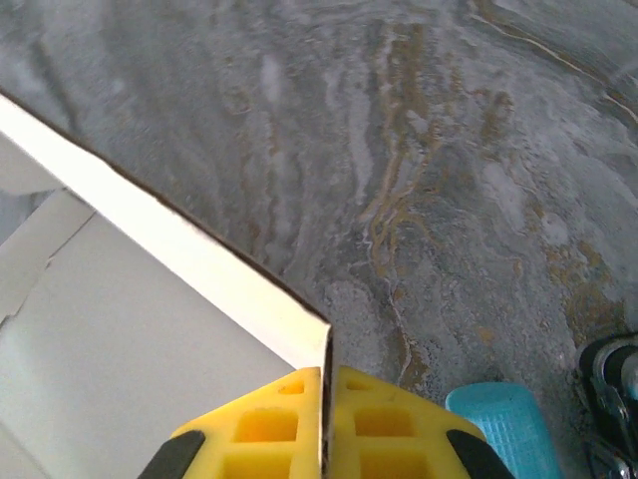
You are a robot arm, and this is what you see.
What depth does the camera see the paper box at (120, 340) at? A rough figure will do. 229 mm.
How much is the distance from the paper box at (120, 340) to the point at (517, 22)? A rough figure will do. 296 mm.
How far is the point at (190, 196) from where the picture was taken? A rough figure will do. 248 mm.
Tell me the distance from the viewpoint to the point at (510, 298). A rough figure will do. 200 mm.
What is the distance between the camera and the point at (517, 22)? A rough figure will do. 221 mm.
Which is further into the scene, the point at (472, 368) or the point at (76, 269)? The point at (76, 269).
